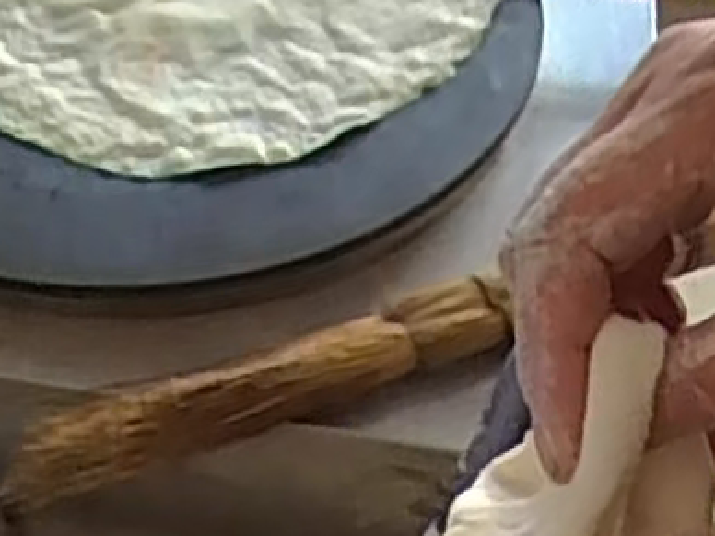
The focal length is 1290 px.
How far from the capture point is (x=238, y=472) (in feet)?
2.43

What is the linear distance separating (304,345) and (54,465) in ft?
0.46

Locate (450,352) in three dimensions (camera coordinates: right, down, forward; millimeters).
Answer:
(48, 44, 692)

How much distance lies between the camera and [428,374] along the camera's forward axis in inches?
27.25

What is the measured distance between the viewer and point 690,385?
25.2cm

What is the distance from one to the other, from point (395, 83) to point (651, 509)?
53.6cm

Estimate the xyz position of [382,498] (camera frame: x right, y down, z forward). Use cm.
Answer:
(1.3, 12.5, 71.5)

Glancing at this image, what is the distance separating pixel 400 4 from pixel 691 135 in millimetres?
603

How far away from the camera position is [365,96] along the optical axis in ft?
2.55

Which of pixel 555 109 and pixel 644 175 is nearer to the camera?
pixel 644 175

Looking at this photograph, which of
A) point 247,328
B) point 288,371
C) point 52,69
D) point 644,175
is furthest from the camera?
point 52,69

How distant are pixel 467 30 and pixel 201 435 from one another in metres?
0.33

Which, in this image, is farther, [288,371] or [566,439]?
[288,371]

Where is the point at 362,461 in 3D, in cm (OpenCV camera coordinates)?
(0.2, 10.2, 69.6)

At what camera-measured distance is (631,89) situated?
0.894 ft

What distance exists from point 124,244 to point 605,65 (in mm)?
354

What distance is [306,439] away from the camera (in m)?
0.70

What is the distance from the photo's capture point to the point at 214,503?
0.77 metres

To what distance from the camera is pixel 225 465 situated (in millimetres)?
740

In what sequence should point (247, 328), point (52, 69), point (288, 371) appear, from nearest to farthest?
point (288, 371) < point (247, 328) < point (52, 69)

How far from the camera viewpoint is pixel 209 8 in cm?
83.5

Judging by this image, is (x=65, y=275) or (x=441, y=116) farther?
(x=441, y=116)

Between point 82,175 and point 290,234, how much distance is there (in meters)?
0.14
